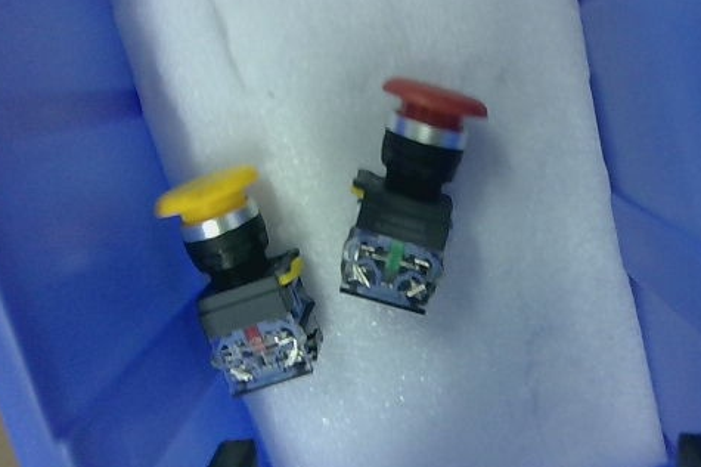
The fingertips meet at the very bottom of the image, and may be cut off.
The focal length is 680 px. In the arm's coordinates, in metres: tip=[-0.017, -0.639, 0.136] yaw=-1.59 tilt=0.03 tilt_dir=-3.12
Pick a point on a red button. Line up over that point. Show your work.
Red button: at (441, 108)
Where the gripper would land: (440, 306)
Error right in the picture ~ -0.001 m
Error up in the picture ~ 0.080 m
Picture right, in the arm's axes = (cos(yaw), sin(yaw)) = (cos(-1.59), sin(-1.59)) = (-0.019, -1.000)
Picture up, in the arm's axes = (-sin(yaw), cos(yaw)) = (1.000, -0.019)
Move = error right * picture right + error up * picture up = -0.001 * (-0.019, -1.000) + 0.080 * (1.000, -0.019) = (0.080, -0.001) m
Target = tip + move = (-0.017, -0.639) + (0.080, -0.001) = (0.063, -0.640) m
Length of the move = sqrt(0.080**2 + (-0.001)**2) = 0.080 m
Lined up to begin with (within 0.02 m)? 0.080 >= 0.02, so no
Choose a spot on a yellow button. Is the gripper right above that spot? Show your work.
Yellow button: at (208, 197)
Where the gripper would land: (440, 306)
Error right in the picture ~ -0.081 m
Error up in the picture ~ 0.051 m
Picture right, in the arm's axes = (cos(yaw), sin(yaw)) = (cos(-1.59), sin(-1.59)) = (-0.019, -1.000)
Picture up, in the arm's axes = (-sin(yaw), cos(yaw)) = (1.000, -0.019)
Move = error right * picture right + error up * picture up = -0.081 * (-0.019, -1.000) + 0.051 * (1.000, -0.019) = (0.053, 0.080) m
Target = tip + move = (-0.017, -0.639) + (0.053, 0.080) = (0.036, -0.559) m
Length of the move = sqrt(0.053**2 + 0.080**2) = 0.096 m
Lined up (within 0.02 m)? 0.096 >= 0.02, so no
